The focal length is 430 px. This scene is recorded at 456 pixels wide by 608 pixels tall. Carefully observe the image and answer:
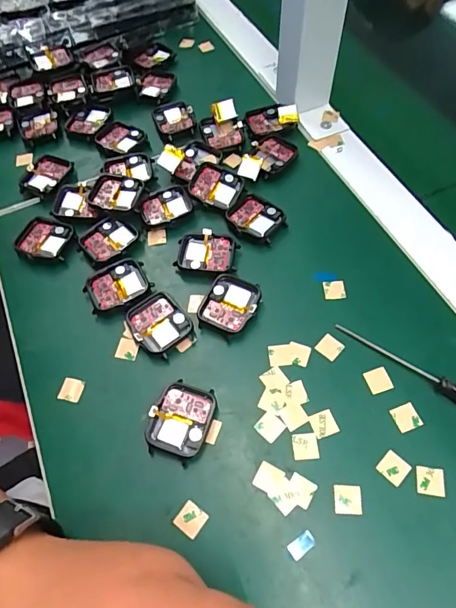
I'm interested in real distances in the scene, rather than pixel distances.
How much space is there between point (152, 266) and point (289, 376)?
0.140 metres

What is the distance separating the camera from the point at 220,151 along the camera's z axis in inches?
15.50

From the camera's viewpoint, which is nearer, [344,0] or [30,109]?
[344,0]

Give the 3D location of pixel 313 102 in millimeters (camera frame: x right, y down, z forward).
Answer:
(84, -197, 418)

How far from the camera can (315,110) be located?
0.419 meters

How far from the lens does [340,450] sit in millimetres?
265

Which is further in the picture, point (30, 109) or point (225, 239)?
point (30, 109)

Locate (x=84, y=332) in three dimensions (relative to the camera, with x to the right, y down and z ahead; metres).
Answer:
(-0.107, 0.021, 0.319)

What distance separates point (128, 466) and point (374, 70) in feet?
4.849

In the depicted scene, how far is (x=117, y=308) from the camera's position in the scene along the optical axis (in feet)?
1.040

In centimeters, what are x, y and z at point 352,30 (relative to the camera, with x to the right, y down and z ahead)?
(35.1, -77.3, 121.1)

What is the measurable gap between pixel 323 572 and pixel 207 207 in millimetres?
271

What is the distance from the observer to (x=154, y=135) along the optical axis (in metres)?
0.410

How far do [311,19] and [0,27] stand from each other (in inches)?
12.71

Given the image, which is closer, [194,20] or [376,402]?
[376,402]

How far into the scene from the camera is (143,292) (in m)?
0.323

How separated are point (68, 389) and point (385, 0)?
1.400 metres

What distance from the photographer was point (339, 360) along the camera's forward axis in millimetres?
295

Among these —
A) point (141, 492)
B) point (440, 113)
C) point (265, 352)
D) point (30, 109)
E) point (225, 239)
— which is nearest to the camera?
point (141, 492)

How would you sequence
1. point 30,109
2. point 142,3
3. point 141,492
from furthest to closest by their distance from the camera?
point 142,3
point 30,109
point 141,492

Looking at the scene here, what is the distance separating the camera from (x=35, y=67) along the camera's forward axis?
448 mm

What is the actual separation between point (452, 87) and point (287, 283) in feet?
5.102

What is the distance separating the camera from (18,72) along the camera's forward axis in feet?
1.520
